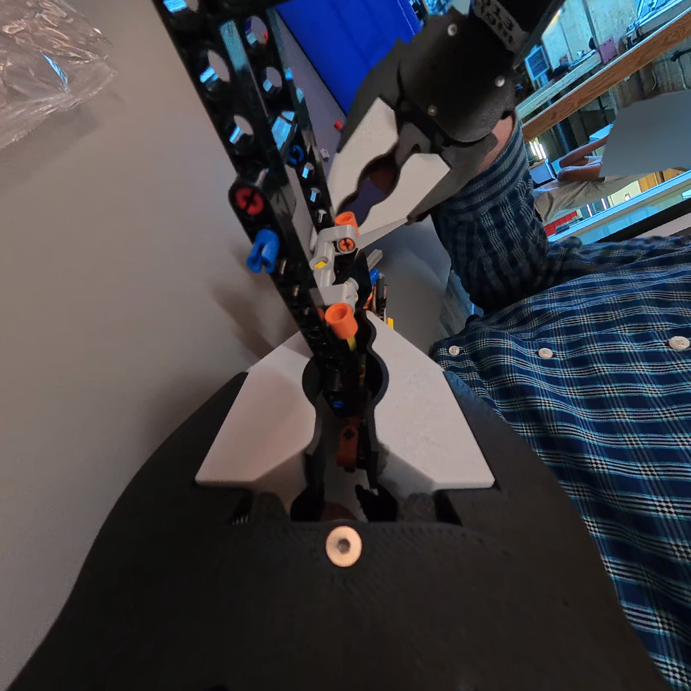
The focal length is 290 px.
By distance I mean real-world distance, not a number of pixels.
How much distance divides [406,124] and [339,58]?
220 millimetres

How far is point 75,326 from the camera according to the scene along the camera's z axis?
101 millimetres

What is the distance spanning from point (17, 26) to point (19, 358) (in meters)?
0.141

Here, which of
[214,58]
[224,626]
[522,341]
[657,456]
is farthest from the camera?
[522,341]

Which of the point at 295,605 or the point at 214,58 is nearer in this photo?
the point at 295,605

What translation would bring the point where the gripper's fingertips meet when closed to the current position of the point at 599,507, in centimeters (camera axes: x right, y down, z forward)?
(14.6, 10.9, 1.5)

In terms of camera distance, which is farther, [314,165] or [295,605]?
[314,165]

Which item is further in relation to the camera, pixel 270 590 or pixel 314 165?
pixel 314 165

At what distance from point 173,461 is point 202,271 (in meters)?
0.107

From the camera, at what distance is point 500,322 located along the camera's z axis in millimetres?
322

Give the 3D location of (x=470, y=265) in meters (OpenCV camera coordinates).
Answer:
(0.154, -0.099, 0.359)

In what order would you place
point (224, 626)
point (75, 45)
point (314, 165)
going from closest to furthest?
point (224, 626) < point (314, 165) < point (75, 45)

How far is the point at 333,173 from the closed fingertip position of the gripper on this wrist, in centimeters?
10.9

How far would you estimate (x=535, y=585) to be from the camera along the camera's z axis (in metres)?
0.045

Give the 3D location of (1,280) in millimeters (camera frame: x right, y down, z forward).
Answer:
(-109, -20, 92)

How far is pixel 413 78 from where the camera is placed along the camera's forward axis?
0.583 feet

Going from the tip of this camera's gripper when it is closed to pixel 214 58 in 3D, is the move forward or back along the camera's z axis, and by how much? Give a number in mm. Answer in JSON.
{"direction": "forward", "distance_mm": 56}

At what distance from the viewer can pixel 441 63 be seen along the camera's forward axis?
176 mm

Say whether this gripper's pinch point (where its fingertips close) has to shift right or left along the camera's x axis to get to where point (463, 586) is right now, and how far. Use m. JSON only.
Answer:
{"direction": "right", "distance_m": 0.018}

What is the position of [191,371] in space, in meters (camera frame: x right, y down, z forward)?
(-0.067, 0.011, 0.126)

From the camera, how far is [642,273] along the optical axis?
267mm

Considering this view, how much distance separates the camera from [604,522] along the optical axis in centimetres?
16.4

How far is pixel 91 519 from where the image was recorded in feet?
0.292

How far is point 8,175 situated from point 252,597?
0.504ft

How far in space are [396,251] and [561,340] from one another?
0.194 metres

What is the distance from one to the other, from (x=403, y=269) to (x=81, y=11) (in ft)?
0.964

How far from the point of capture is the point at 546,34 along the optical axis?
13.597 ft
